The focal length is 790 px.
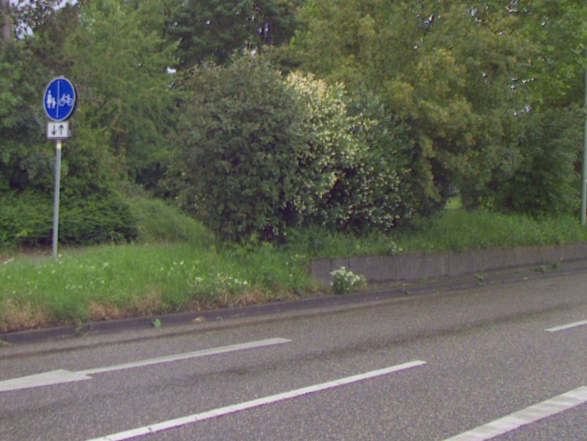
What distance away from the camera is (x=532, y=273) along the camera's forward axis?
1856 cm

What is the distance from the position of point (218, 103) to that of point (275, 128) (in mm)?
1041

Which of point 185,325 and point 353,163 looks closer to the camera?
point 185,325

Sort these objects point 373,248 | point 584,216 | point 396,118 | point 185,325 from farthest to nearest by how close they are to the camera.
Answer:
1. point 584,216
2. point 396,118
3. point 373,248
4. point 185,325

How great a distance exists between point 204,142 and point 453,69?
239 inches

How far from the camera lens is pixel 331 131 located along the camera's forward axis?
13985 mm

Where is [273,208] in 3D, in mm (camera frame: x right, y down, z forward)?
(-362, -210, 13661)

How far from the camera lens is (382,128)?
15.4 metres

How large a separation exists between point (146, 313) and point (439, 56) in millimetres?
8299

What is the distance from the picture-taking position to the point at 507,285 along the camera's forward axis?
15794 mm

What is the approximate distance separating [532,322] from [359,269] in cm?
396

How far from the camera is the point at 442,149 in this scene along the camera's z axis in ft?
52.4

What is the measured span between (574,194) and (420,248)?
8.31 m

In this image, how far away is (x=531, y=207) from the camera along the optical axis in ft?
75.7

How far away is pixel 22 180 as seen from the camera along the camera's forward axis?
19.7 m

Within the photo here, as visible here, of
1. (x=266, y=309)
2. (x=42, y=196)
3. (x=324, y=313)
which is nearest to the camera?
(x=266, y=309)

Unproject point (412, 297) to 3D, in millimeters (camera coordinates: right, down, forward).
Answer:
(1843, 1191, 13341)

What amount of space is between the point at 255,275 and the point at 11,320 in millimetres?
4309

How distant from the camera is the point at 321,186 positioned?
541 inches

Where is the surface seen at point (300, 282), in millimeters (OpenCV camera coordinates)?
(81, 922, 12579)

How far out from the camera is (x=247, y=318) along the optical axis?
10.6 m

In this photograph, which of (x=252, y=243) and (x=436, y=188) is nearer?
(x=252, y=243)

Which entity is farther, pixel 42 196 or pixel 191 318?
pixel 42 196
